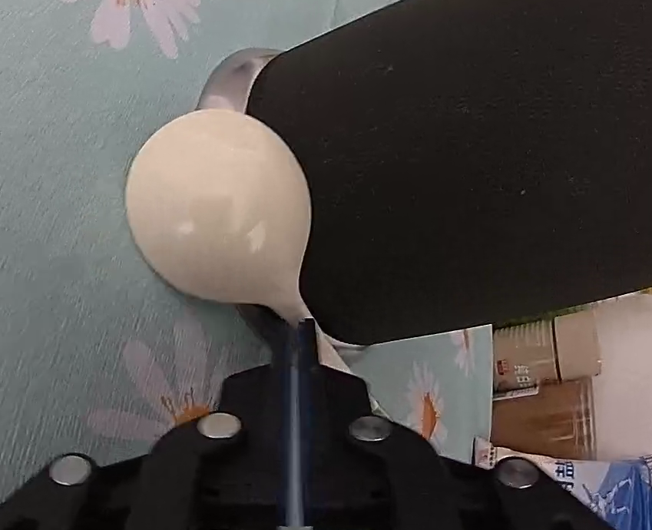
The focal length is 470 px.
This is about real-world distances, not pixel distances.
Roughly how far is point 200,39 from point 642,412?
0.40 metres

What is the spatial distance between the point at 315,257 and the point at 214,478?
60 millimetres

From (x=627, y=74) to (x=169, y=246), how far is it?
104 millimetres

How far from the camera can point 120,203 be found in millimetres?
98

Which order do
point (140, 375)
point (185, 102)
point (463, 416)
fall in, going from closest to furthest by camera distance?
1. point (140, 375)
2. point (185, 102)
3. point (463, 416)

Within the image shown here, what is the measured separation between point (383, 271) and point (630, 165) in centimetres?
6.2

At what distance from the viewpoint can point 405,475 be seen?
75mm

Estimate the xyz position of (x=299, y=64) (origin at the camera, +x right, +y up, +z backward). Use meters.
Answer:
(-0.007, 0.056, -0.124)

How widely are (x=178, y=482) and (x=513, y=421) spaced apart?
0.30 meters

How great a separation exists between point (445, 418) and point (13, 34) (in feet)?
0.86

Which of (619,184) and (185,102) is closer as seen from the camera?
(619,184)

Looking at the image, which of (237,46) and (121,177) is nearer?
(121,177)

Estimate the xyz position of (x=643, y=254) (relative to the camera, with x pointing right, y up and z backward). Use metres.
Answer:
(0.072, 0.000, -0.090)

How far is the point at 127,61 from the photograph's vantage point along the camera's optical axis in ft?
0.34

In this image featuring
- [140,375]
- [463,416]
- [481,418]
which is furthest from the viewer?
[481,418]

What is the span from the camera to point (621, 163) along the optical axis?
0.266 feet

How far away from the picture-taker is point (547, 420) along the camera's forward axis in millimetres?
298

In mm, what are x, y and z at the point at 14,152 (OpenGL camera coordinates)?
(-60, 21, -76)

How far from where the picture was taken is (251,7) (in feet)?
0.53

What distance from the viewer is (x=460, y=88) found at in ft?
0.31

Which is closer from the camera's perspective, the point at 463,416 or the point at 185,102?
the point at 185,102

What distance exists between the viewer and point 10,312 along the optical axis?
7.1cm

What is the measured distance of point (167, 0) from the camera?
12.1 cm
